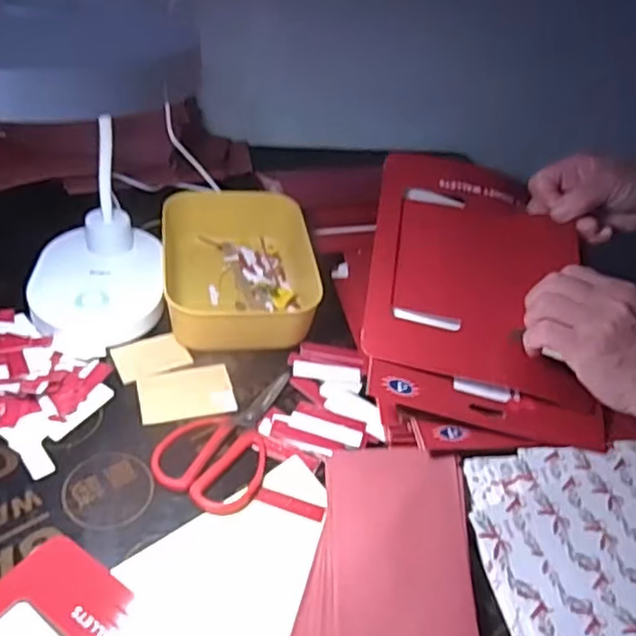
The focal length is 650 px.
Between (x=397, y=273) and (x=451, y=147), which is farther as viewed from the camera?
(x=451, y=147)

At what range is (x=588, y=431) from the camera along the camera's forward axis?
1.656ft

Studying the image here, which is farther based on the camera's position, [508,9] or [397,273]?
[508,9]

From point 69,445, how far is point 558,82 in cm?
84.3

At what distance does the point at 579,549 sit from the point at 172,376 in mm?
338

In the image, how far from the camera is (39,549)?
0.42m

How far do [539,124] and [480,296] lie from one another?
0.56 metres

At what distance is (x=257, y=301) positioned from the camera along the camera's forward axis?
0.63 m

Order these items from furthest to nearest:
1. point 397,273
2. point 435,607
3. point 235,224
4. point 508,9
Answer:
1. point 508,9
2. point 235,224
3. point 397,273
4. point 435,607

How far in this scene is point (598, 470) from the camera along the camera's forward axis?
486mm

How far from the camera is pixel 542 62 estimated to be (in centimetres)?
97.2

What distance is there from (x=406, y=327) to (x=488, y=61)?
0.69 m

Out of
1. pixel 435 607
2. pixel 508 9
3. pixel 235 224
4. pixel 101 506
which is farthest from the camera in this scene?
pixel 508 9

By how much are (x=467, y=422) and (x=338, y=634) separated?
0.592 feet

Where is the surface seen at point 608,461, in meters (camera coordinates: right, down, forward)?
(0.221, 0.109, 0.494)

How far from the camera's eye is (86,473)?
18.59 inches

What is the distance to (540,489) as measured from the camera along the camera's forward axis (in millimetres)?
467

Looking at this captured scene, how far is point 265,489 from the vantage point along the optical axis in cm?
48.0

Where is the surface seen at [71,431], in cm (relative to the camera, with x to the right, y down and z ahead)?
(-19.0, 8.8, 49.9)

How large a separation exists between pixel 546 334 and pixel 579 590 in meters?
0.17

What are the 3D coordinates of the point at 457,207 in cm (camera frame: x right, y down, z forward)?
(12.7, -10.1, 59.1)

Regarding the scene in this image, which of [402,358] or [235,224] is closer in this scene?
[402,358]

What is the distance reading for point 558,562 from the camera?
1.413ft
